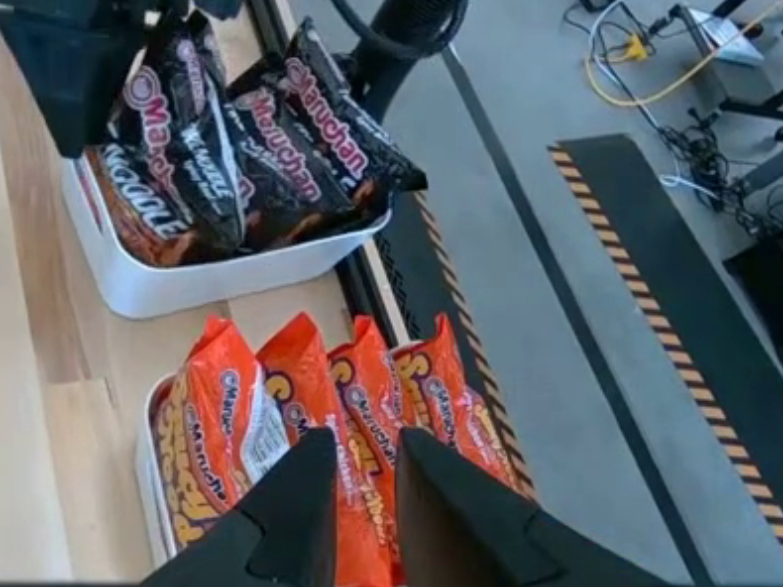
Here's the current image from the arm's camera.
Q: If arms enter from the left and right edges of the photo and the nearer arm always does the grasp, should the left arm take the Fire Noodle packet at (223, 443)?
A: yes
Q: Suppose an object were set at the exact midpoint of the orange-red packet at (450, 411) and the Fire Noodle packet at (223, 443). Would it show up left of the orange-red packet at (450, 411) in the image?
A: yes
